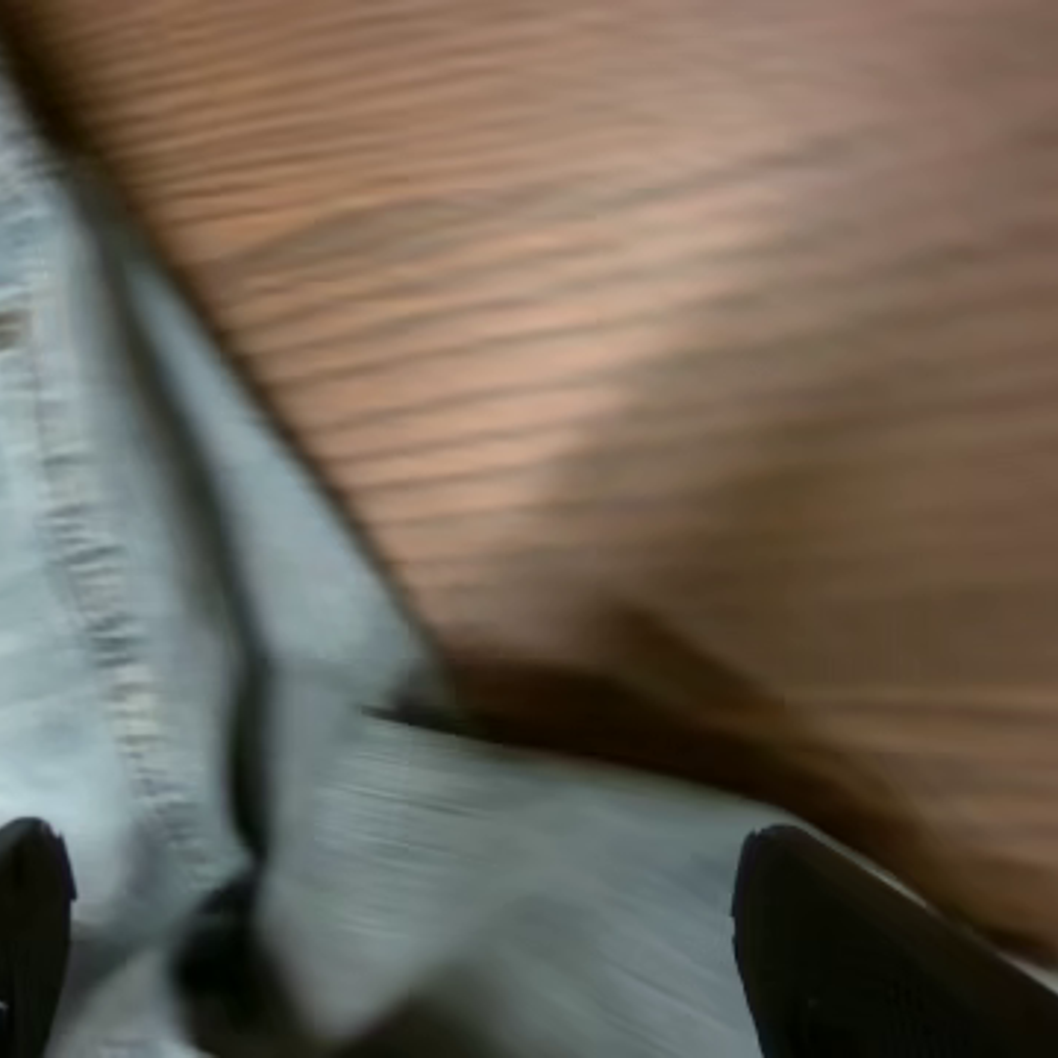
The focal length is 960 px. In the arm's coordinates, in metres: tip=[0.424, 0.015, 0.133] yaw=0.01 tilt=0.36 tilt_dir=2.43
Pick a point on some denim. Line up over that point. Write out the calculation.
Denim: at (7, 601)
Where the gripper would land: (565, 562)
Error right in the picture: about -0.128 m
Error up in the picture: about -0.010 m
Picture right, in the arm's axes = (cos(yaw), sin(yaw)) = (cos(0.01), sin(0.01)) = (1.000, 0.010)
Picture up, in the arm's axes = (-sin(yaw), cos(yaw)) = (-0.010, 1.000)
Move = error right * picture right + error up * picture up = -0.128 * (1.000, 0.010) + (-0.010) * (-0.010, 1.000) = (-0.128, -0.011) m
New position = tip + move = (0.424, 0.015) + (-0.128, -0.011) = (0.296, 0.004) m
Distance to move = sqrt((-0.128)^2 + (-0.011)^2) = 0.128 m
Lined up to begin with (within 0.02 m)? 0.128 >= 0.02, so no
